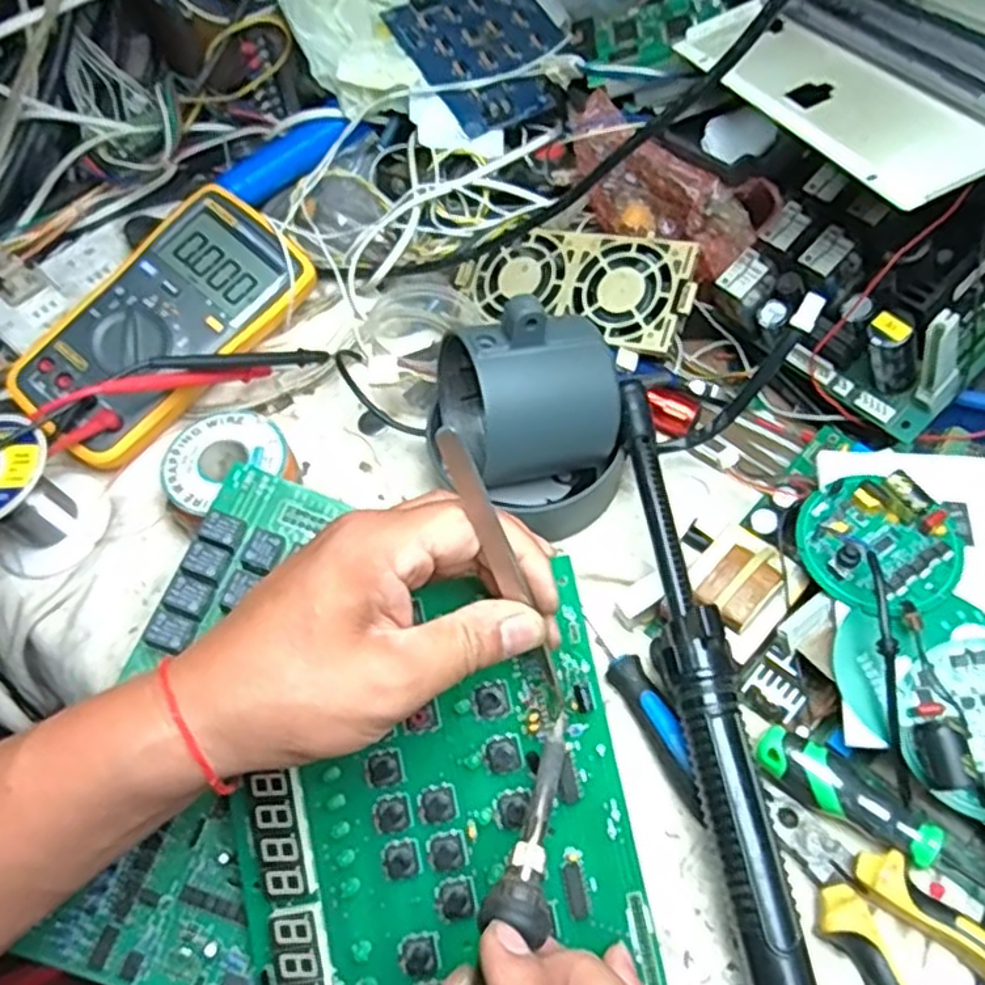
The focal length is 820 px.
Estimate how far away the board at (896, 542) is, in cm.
37.6
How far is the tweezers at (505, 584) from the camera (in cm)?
30.2
